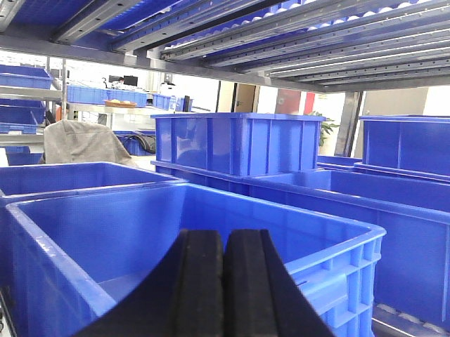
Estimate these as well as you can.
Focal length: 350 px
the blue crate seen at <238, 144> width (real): 14.7 cm.
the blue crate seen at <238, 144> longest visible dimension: 48.2 cm.
